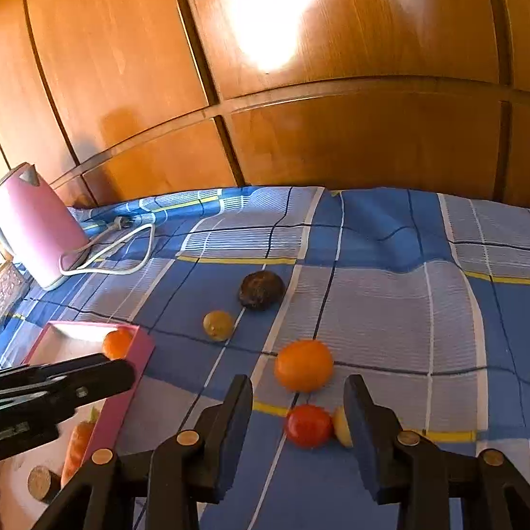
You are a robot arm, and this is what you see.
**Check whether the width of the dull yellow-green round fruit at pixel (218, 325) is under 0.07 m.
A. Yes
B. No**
A. Yes

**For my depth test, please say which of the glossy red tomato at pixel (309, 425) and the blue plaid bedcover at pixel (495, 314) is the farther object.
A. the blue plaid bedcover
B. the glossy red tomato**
A. the blue plaid bedcover

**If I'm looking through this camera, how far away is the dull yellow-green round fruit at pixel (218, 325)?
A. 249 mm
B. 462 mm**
A. 249 mm

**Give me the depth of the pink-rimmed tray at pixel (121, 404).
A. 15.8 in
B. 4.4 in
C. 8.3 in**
C. 8.3 in

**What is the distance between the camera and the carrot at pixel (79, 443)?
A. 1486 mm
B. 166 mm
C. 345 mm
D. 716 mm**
B. 166 mm

